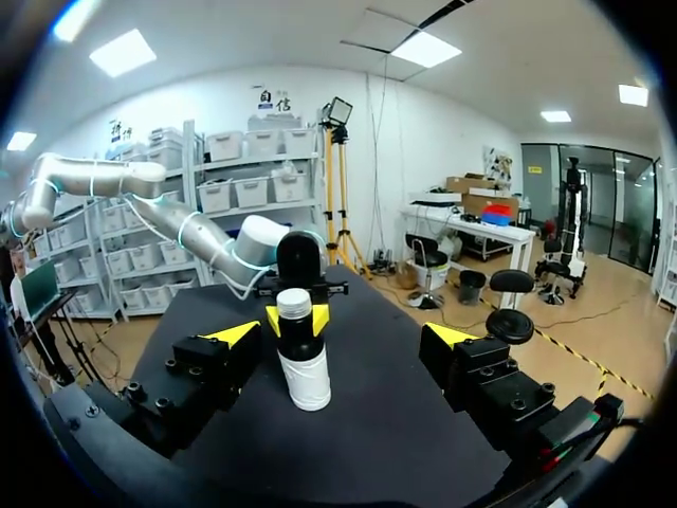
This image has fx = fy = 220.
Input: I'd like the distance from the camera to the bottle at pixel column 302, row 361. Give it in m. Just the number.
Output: 0.248
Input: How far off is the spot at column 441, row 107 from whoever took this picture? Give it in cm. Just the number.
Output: 272.2
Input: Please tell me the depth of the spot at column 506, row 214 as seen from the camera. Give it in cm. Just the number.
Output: 157.6
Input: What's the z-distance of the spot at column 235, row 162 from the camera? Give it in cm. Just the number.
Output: 160.1
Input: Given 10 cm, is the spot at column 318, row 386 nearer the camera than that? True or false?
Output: False.
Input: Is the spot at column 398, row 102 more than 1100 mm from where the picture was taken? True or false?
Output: True.
